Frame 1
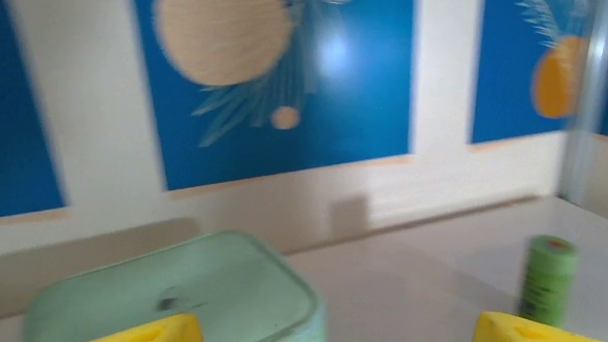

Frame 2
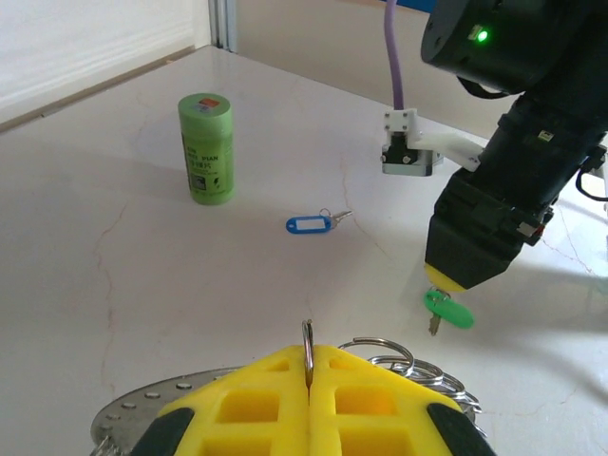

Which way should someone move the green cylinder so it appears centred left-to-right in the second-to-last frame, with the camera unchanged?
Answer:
Left
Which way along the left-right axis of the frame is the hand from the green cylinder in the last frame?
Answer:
Right
